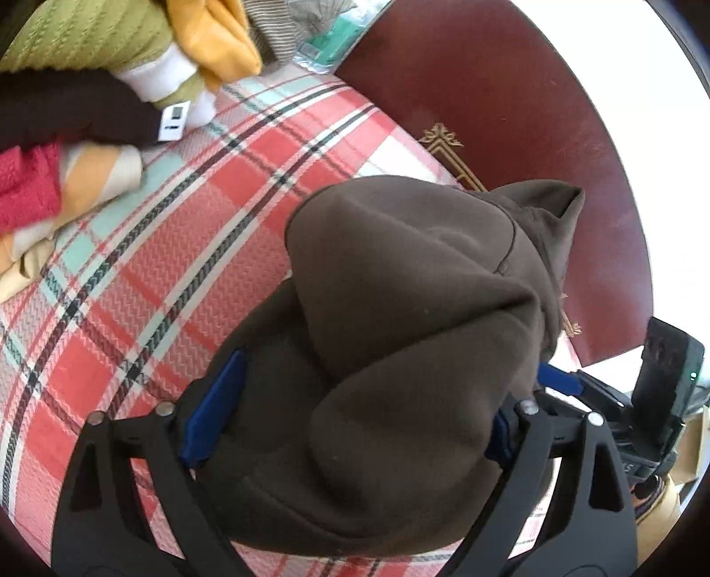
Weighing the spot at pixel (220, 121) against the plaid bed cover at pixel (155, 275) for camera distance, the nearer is the plaid bed cover at pixel (155, 275).
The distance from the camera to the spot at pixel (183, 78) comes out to 4.1 in.
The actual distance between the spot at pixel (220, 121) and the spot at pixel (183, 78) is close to 3.4 in.
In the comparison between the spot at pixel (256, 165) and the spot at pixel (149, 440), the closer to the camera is the spot at pixel (149, 440).
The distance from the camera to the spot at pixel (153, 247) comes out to 5.2 in.
